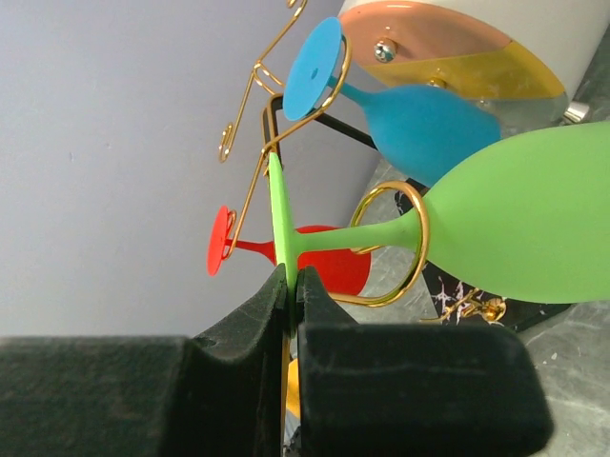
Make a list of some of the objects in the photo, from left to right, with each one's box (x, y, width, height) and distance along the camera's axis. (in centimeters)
- blue plastic wine glass: [283, 17, 218, 170], 29.4 cm
- black tray: [395, 179, 176, 153], 45.3 cm

